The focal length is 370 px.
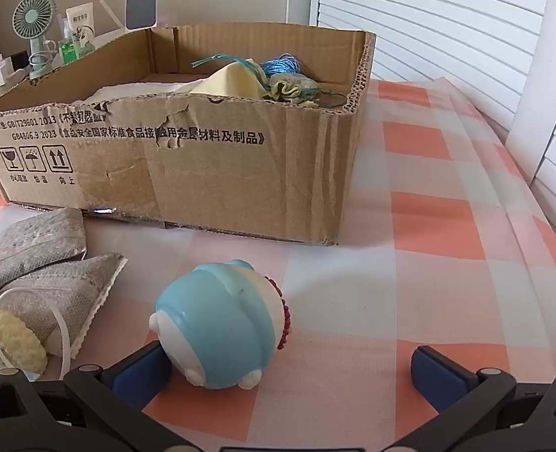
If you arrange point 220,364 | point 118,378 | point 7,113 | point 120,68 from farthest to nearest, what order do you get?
point 120,68
point 7,113
point 220,364
point 118,378

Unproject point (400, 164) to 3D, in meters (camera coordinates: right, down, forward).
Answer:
(0.090, -0.047, 0.264)

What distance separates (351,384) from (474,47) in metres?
0.443

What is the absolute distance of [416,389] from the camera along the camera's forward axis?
13.0cm

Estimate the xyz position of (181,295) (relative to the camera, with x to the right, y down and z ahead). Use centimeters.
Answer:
(-3.2, 2.2, 11.8)

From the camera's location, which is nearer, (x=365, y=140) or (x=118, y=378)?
(x=118, y=378)

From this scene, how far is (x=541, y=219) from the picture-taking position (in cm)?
22.3

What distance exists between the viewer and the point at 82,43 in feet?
1.936

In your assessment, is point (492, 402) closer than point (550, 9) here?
Yes

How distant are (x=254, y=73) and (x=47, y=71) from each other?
0.669 meters

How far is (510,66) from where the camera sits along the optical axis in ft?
1.106

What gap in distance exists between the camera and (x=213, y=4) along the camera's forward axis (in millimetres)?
852

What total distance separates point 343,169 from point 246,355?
0.292ft

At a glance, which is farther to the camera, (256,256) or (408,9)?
(408,9)

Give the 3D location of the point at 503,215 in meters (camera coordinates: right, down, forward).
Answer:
(0.153, -0.010, 0.221)

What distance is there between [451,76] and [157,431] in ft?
1.739

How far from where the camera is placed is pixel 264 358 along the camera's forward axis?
12.2 cm

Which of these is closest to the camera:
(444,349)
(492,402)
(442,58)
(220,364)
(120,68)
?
(492,402)

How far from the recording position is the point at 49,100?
0.261m

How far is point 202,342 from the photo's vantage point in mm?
115

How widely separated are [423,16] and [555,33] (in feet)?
0.929

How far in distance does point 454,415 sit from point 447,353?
0.305 ft

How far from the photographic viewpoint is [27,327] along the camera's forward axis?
12.8cm
